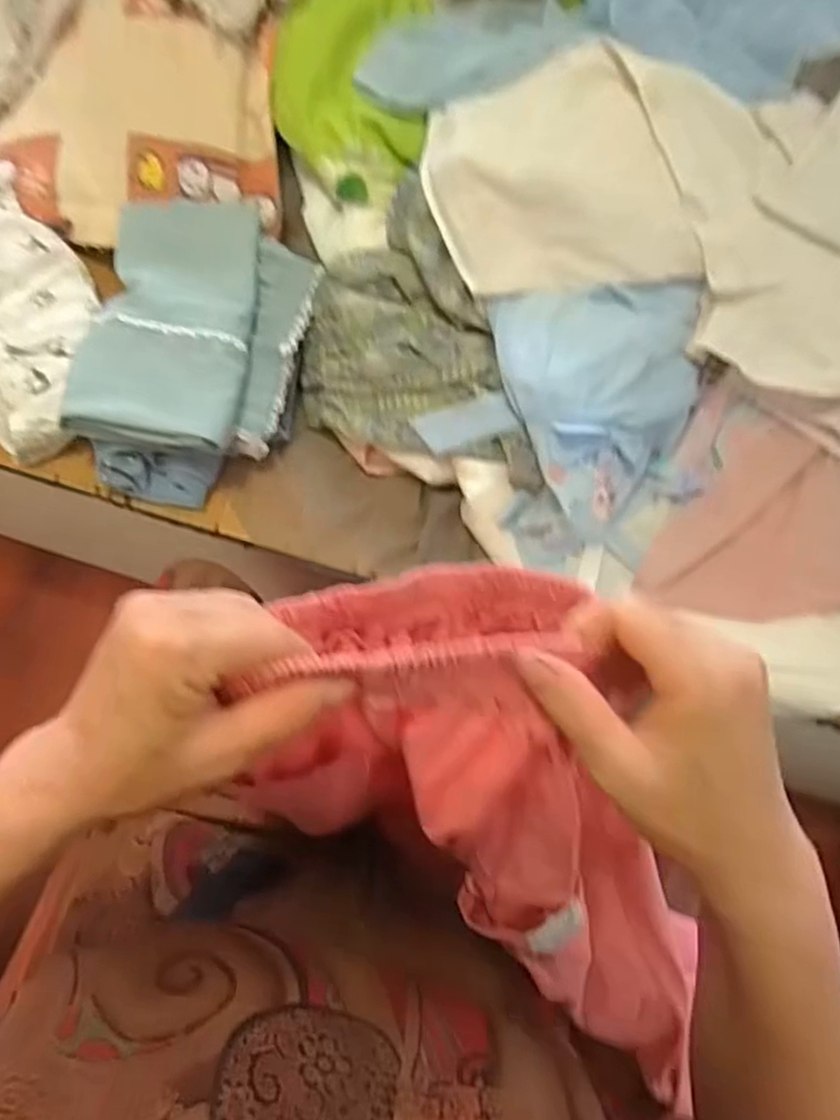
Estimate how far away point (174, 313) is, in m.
0.66
